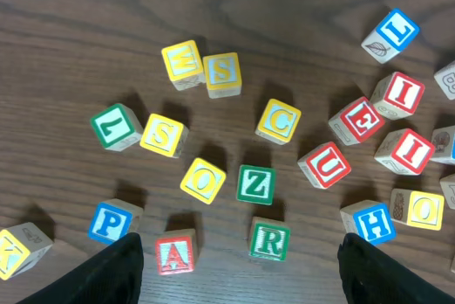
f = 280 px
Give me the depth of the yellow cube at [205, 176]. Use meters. The camera sees the yellow cube at [205, 176] at a depth of 0.235 m.
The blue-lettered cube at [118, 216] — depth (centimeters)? The blue-lettered cube at [118, 216] lies at roughly 23.1 cm from the camera.
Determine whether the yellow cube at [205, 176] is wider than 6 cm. no
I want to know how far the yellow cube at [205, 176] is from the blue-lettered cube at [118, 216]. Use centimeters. distance from the yellow cube at [205, 176] to the blue-lettered cube at [118, 216] is roughly 7.8 cm
